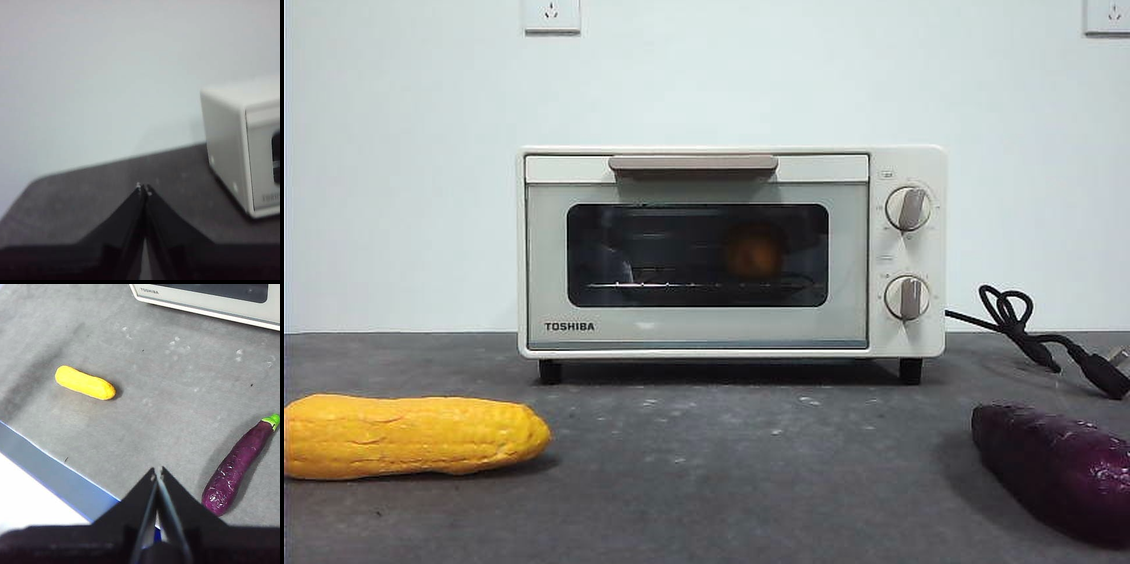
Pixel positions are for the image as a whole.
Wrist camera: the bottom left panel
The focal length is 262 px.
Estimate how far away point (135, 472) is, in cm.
40.8
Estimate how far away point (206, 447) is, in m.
0.393
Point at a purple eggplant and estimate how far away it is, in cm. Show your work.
Position in the image: (239, 464)
Endpoints: (228, 453), (249, 466)
Span in pixels = sqrt((249 - 228)^2 + (466 - 453)^2) = 25 px
True span ≈ 3.1 cm
Distance from the camera = focal length * true span / span in pixels = 262 * 3.1 / 25 = 32.5 cm
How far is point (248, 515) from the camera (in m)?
0.339
